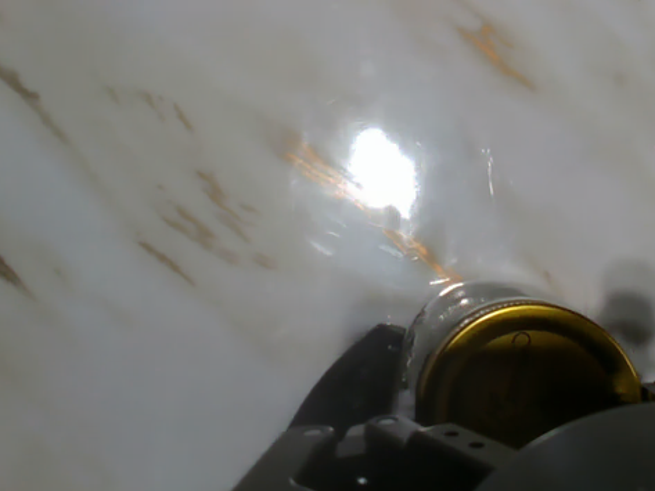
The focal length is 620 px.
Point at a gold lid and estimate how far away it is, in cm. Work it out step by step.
Pixel: (531, 368)
Endpoints: (418, 410), (611, 338)
Apparent size = sqrt((611 - 418)**2 + (410 - 338)**2) = 206 px
Actual size ~ 6.8 cm
Depth = focal length * actual size / apparent size = 620 * 6.8 / 206 = 20.5 cm
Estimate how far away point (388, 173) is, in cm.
28.2
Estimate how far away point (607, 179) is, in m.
0.287
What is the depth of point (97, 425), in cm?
27.5
